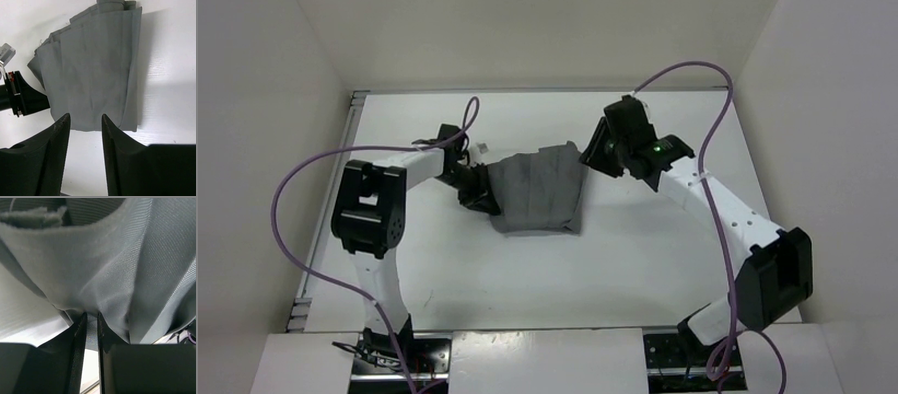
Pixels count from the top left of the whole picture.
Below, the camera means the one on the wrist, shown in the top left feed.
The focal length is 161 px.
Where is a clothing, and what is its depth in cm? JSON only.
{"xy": [92, 69], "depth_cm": 29.6}
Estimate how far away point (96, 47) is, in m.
0.281
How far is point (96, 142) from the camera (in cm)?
38.8
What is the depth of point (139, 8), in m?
0.248
